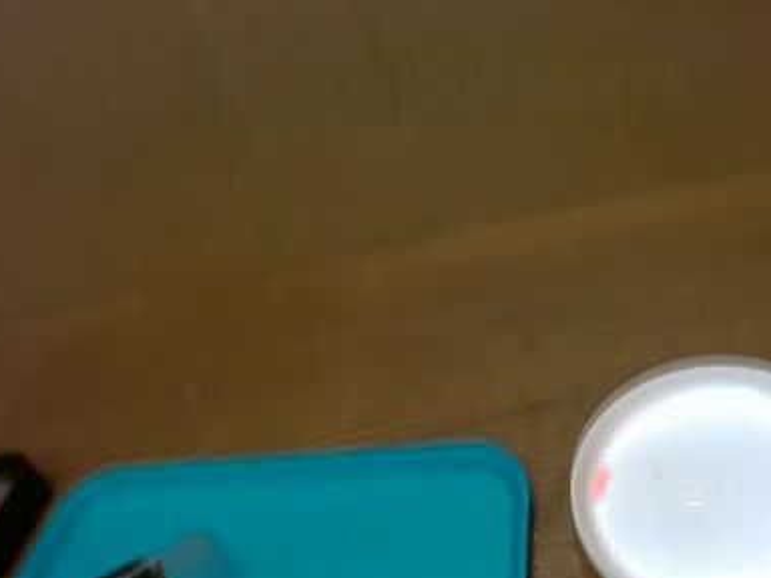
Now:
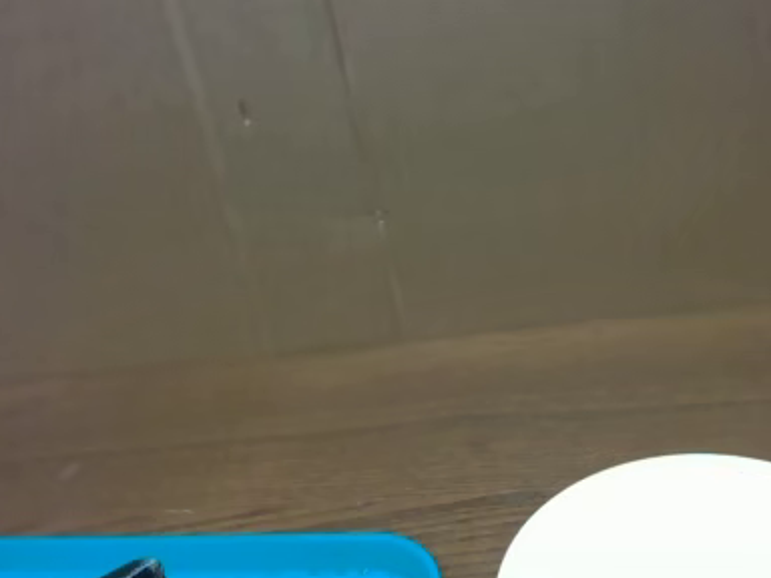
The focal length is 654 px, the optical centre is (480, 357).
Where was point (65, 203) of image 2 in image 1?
[102, 139]
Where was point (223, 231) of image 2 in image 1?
[260, 150]
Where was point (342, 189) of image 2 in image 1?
[368, 101]
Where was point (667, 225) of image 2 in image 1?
[685, 107]
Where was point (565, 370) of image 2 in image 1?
[596, 260]
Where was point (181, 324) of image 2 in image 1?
[236, 234]
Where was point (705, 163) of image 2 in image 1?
[723, 45]
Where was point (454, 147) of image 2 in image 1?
[474, 51]
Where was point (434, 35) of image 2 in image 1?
out of view
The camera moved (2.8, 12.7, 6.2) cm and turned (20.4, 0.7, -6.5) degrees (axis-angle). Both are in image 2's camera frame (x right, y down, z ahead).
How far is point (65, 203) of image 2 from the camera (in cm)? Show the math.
Match in image 1: (102, 139)
Lens distortion: small
Without the rotation = (102, 139) rotated by (-20.4, -0.7, 6.5) degrees = (128, 339)
Shift in y = 339 - 203 = 136 px
Pixels from centre = 339 - 357 = -18 px
Depth = (focal length * move down - pixels from centre * move ahead) / shift = (654 * 12.7 - (-18) * 6.2) / 136 = (8305.8 - (-111.6)) / 136 = 8417.4 / 136 = 61.9 cm
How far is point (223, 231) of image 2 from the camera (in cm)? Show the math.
Match in image 1: (260, 150)
Lens distortion: small
Without the rotation = (260, 150) rotated by (-20.4, -0.7, 6.5) degrees = (273, 366)
Shift in y = 366 - 231 = 135 px
Pixels from centre = 366 - 357 = 9 px
Depth = (focal length * move down - pixels from centre * move ahead) / shift = (654 * 12.7 - 9 * 6.2) / 135 = (8305.8 - 55.8) / 135 = 8250 / 135 = 61.1 cm
